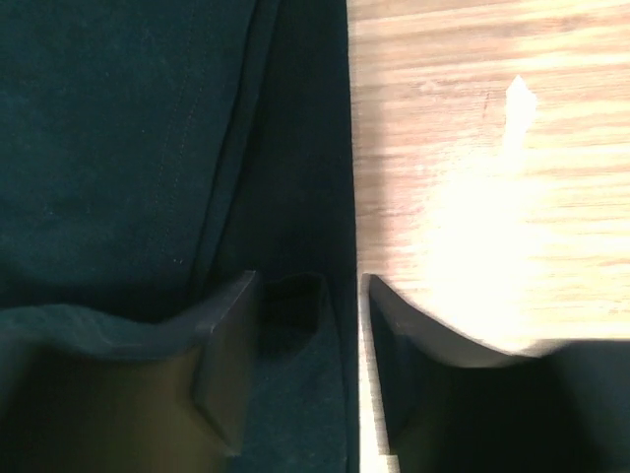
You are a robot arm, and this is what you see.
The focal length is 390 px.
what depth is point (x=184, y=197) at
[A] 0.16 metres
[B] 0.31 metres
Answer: A
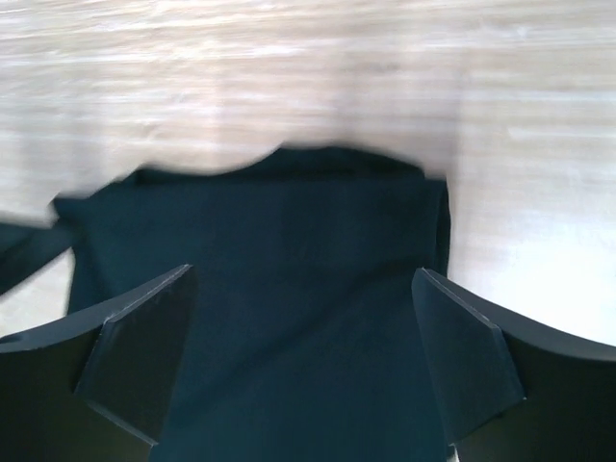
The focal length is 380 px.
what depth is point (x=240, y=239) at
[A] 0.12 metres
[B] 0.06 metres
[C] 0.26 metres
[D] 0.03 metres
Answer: C
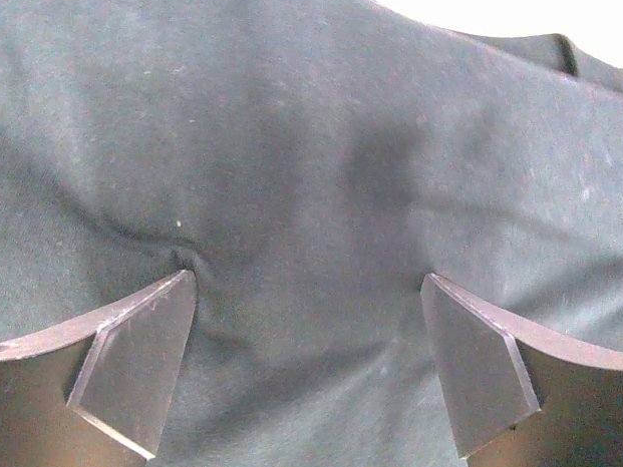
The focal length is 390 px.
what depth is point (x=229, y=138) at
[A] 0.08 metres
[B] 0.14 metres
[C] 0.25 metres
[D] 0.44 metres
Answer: B
